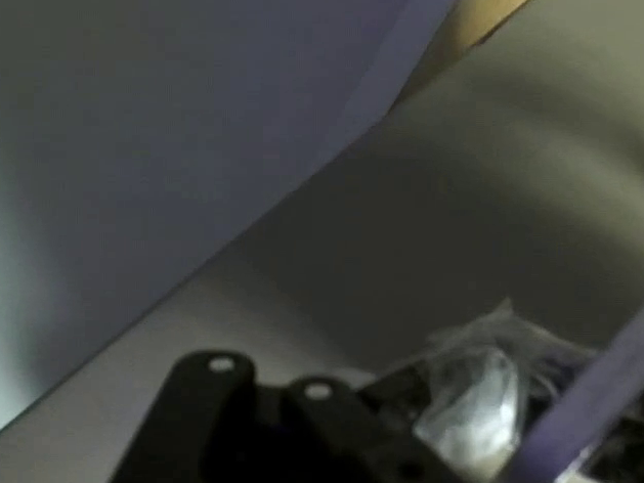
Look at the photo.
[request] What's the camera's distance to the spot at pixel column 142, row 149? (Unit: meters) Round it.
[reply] I'd estimate 0.51 m.
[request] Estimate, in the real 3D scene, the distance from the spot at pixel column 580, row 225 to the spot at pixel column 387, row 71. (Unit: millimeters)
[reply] Close to 230 mm.
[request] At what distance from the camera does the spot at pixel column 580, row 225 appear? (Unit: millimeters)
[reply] Somewhere near 187 mm.
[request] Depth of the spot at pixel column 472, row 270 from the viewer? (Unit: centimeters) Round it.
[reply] It's about 19 cm away.
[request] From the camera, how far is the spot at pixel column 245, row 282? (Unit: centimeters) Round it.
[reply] The depth is 20 cm.
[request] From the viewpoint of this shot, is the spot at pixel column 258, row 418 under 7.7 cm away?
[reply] No
